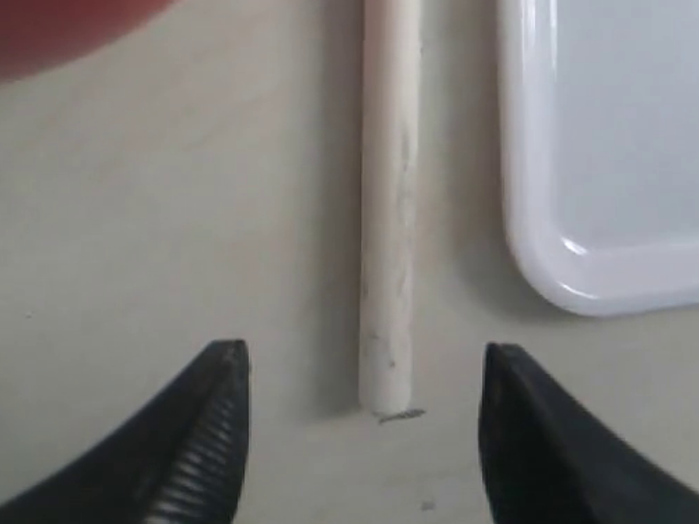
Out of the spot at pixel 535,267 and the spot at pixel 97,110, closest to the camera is the spot at pixel 97,110.
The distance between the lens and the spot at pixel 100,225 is 0.173 m.
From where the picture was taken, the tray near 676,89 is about 0.181 m away.
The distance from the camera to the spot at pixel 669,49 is 0.178 m.
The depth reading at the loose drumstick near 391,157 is 0.174 m.
